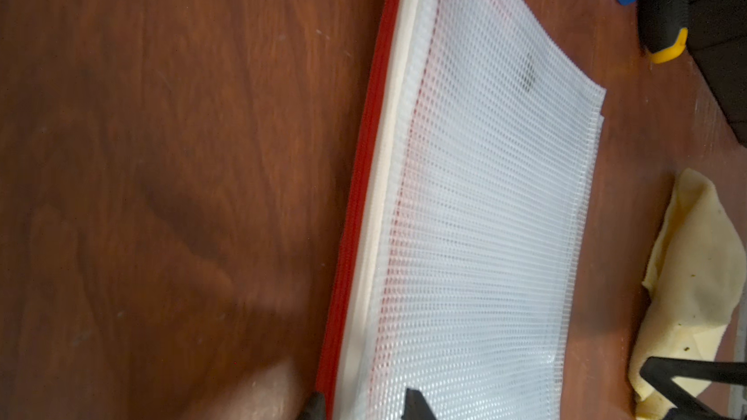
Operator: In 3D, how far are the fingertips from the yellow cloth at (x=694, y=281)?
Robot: approximately 32.0 centimetres
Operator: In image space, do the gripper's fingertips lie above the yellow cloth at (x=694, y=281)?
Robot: no
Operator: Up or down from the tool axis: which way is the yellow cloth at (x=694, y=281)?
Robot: down
